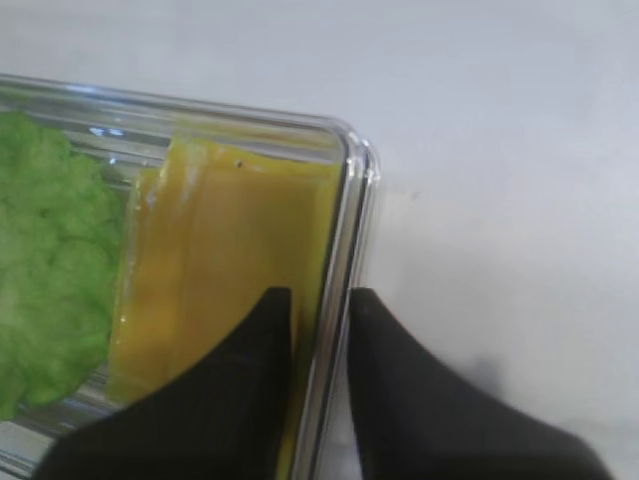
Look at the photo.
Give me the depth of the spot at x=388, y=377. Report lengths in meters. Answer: 0.076 m.
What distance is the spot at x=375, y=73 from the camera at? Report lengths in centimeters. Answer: 17.9 cm.
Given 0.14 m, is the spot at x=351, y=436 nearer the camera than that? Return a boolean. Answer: False
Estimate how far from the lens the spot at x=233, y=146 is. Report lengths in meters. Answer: 0.160 m.
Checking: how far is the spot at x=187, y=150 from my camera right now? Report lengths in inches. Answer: 6.5 in.
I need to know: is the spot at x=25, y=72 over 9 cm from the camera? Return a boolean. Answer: True
